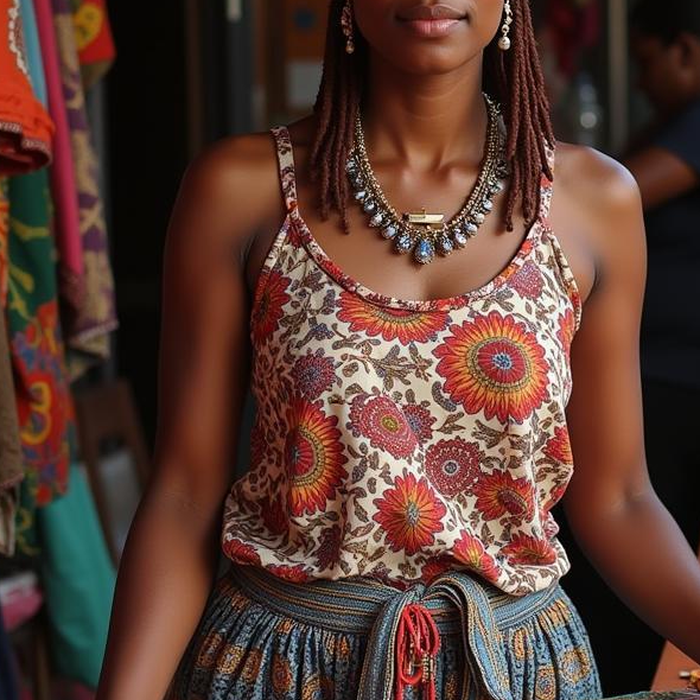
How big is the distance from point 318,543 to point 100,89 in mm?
3137

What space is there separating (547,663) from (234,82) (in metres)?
4.24

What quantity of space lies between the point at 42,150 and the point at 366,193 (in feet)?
3.43

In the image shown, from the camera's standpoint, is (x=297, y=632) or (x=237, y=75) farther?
(x=237, y=75)

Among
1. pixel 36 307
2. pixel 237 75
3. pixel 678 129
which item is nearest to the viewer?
pixel 36 307

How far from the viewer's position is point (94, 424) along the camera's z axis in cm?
452

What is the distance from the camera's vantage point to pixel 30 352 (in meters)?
3.09

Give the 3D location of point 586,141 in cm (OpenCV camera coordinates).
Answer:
(107, -94, 749)

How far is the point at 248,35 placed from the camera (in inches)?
234

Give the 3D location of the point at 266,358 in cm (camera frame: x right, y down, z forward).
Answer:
(-9, 1, 189)

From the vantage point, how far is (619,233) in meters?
2.01

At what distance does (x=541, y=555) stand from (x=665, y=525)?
0.16m

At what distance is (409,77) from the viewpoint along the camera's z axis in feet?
6.40

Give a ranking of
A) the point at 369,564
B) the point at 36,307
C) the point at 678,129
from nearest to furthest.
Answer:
the point at 369,564
the point at 36,307
the point at 678,129

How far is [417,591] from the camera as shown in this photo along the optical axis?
1.89 metres

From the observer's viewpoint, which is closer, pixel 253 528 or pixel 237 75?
pixel 253 528

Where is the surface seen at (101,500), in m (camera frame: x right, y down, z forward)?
(-0.63, 0.38, 4.27)

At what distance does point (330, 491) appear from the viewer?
1866 millimetres

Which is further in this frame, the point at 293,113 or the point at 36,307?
the point at 293,113

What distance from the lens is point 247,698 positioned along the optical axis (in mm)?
1938

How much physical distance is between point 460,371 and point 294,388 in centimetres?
19

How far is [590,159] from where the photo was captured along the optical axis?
2.03 metres

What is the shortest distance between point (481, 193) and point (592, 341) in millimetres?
226
